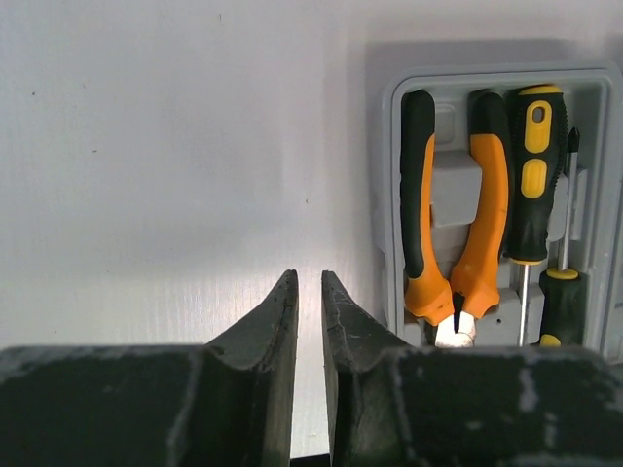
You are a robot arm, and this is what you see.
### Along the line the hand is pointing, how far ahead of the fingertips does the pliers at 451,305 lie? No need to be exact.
1 cm

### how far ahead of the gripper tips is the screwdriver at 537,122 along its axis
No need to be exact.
7 cm

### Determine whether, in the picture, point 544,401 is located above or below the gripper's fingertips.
Below

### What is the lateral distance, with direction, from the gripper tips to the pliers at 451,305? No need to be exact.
Right 7 cm

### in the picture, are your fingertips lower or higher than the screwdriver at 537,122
Lower

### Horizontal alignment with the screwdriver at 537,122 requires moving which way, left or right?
Right

